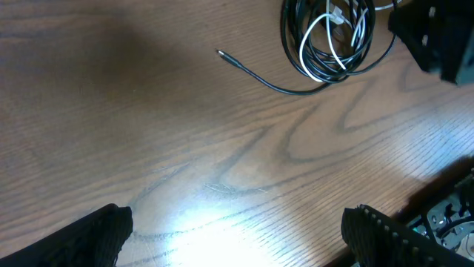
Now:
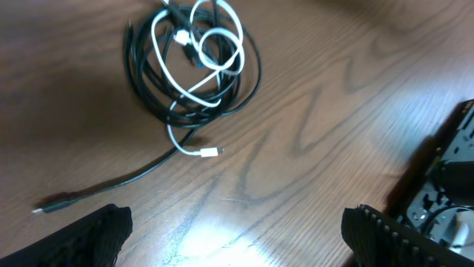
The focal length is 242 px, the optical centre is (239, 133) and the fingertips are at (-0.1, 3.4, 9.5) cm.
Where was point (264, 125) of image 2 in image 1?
[318, 97]
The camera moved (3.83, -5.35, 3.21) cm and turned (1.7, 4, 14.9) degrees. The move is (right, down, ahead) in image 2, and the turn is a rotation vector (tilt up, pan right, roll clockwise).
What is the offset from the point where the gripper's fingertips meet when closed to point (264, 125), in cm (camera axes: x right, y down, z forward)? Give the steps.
Match in image 1: (318, 97)
Lens distortion: small
Without the rotation = (318, 97) rotated by (-1.7, -4, -14.9) degrees = (289, 88)
Shift in y = 88 - 125 = -37 px
Pixels from centre = 88 - 133 = -45 px
Depth = (focal length · move down - pixels from centre · move ahead) / shift = (242 · (-5.35) - (-45) · 3.21) / (-37) = (-1294.7 - (-144.45)) / (-37) = -1150.25 / (-37) = 31.1 cm
Right of the camera = (x - centre x) · depth / focal length = (264 - 239) · 31.1 / 242 = 3.2 cm
Down from the camera = (y - centre y) · depth / focal length = (125 - 133) · 31.1 / 242 = -1.0 cm
Offset = (right, down, depth) - fingertips = (3.2, -1.0, 31.1) - (-0.1, 3.4, 9.5) = (3.3, -4.4, 21.6) cm
Between the fingers? no
